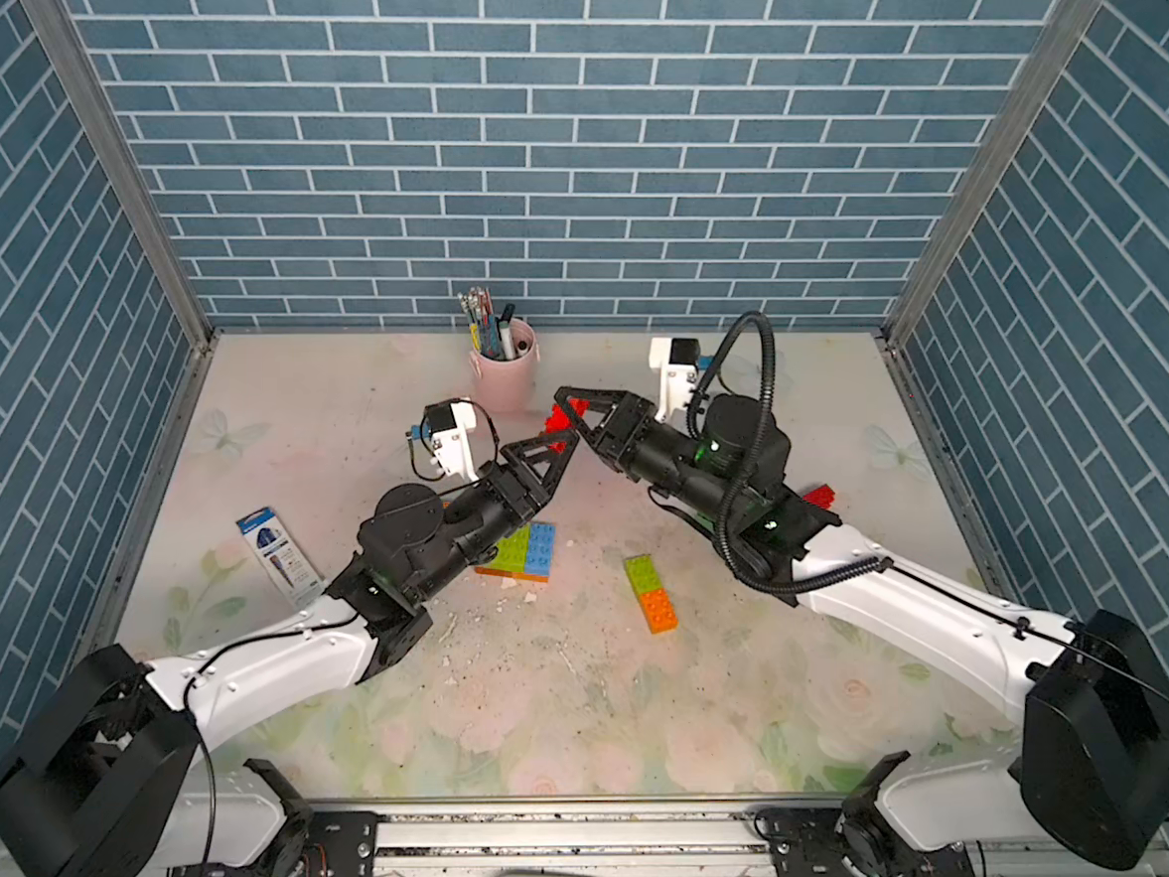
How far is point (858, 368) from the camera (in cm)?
120.7
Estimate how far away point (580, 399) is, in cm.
74.1
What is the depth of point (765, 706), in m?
0.854
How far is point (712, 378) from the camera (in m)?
0.703
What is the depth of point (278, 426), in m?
1.110
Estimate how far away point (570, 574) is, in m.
0.956
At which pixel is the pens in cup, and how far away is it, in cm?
(489, 333), 103.6 cm
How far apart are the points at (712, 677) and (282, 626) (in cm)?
54.0
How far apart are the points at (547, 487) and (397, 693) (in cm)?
37.0
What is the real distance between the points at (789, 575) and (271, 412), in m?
0.811
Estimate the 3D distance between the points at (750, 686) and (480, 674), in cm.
32.2
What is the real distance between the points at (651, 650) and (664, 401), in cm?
36.8
